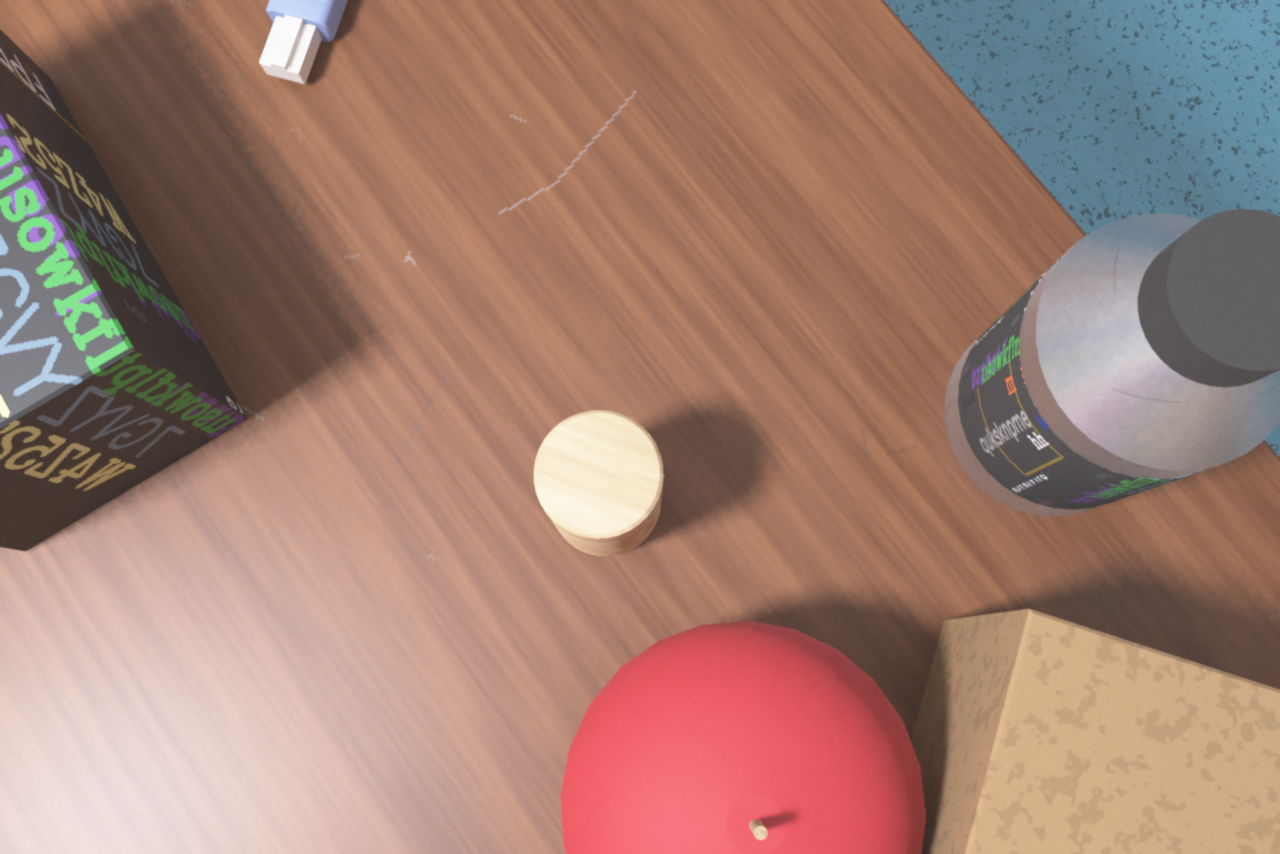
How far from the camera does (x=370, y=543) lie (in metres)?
0.318

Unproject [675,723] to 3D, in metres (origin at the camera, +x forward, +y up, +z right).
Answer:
(0.242, -0.060, 0.007)

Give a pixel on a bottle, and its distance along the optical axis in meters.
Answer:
[1125,364], 0.231 meters

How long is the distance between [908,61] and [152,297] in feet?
0.706

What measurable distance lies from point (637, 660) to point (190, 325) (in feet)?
0.510

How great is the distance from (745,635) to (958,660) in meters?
0.059

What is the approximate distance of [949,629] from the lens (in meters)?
0.303

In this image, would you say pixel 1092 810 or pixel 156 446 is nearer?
pixel 1092 810

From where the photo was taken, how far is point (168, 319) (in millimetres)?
302

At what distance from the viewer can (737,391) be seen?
32.5 cm

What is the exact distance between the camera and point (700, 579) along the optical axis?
0.315 meters

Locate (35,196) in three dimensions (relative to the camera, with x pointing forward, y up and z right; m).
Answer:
(0.258, 0.049, -0.130)

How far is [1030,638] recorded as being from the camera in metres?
0.240

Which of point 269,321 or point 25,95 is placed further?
point 269,321

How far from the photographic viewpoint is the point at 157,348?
10.72 inches

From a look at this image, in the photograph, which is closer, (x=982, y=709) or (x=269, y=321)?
(x=982, y=709)

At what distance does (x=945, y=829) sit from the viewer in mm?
252

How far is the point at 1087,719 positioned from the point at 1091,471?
0.176ft
